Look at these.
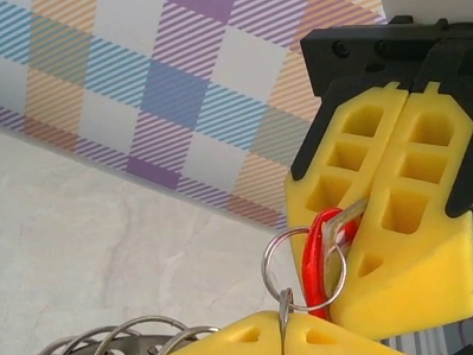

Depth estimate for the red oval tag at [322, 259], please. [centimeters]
10.1
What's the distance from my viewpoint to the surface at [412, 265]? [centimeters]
10.0
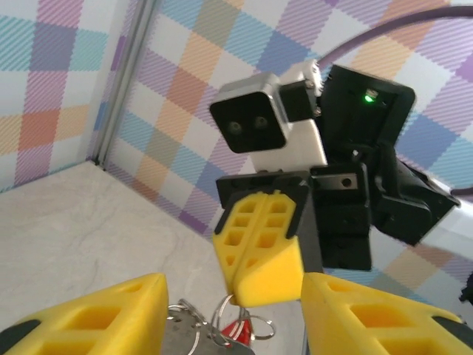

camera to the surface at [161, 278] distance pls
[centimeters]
8.7
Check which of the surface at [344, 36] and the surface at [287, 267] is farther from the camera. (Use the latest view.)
surface at [344, 36]
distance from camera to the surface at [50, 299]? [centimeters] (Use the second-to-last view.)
52.6
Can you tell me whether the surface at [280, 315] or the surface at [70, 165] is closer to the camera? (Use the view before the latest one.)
surface at [280, 315]
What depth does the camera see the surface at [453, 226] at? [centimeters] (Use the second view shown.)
26.4
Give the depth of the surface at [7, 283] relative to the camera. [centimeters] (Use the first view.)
52.7
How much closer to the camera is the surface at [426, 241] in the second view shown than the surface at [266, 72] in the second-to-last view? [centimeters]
37.5
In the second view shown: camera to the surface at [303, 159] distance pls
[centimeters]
20.2
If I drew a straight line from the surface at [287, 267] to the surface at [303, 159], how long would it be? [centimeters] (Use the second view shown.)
8.7
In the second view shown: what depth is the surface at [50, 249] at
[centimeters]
54.2
